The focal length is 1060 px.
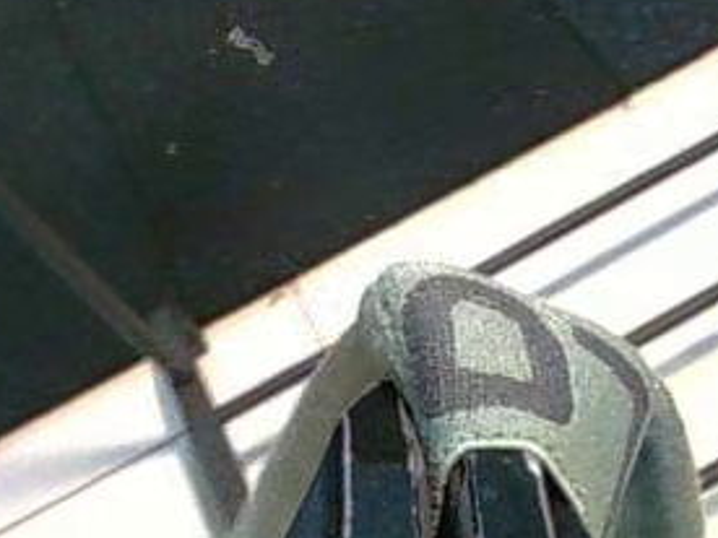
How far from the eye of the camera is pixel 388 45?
3.500ft

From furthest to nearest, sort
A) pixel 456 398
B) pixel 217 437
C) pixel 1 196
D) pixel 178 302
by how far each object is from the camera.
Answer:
pixel 178 302, pixel 217 437, pixel 1 196, pixel 456 398

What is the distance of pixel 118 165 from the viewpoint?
106.3 centimetres

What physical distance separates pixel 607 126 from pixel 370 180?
227 mm

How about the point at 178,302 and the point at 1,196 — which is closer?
the point at 1,196

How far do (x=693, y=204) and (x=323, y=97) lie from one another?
0.370 meters

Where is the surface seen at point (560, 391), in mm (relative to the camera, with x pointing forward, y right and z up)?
(106, 20, -12)

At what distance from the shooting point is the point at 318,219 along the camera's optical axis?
99.3 cm

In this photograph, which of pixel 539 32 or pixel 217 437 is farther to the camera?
pixel 539 32

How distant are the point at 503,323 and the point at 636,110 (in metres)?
0.919

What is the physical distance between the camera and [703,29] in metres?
1.003

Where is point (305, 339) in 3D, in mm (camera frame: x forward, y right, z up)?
(953, -49, -63)

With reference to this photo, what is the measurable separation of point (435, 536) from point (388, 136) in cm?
94.5

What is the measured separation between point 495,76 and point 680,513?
92.1 cm

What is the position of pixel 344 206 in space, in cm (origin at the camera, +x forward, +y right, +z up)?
(99.5, -1.5, 5.9)

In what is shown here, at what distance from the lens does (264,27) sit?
110.9cm

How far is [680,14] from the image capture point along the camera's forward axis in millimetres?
1016

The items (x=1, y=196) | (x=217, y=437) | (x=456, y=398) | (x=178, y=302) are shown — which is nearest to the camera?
(x=456, y=398)

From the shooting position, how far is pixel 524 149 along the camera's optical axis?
98.7cm

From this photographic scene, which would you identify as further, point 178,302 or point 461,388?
point 178,302

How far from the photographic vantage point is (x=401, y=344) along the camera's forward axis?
0.358ft

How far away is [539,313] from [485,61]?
3.110ft

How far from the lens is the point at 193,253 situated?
1002 mm
